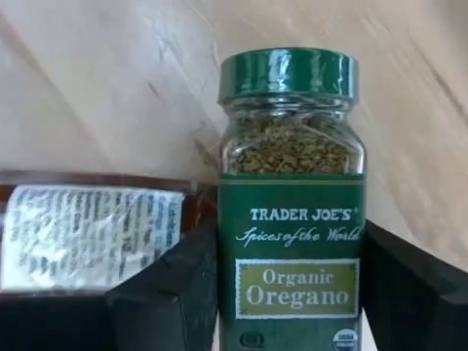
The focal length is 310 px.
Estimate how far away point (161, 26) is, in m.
0.123
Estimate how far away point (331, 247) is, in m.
0.083
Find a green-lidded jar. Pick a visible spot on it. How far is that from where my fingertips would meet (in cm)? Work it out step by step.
Where the fingertips would meet: at (286, 230), depth ≈ 10.9 cm
Green-lidded jar: at (291, 195), depth ≈ 8.3 cm
Forward = object depth - fingertip depth = 8.3 - 10.9 = -2.6 cm
Right of the fingertips ≈ -0.1 cm
Down from the fingertips ≈ -1.4 cm
Total distance = √(forward² + right² + down²) = √((-2.6)² + (-0.1)² + (-1.4)²) = 3.0 cm
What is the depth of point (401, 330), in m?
0.070
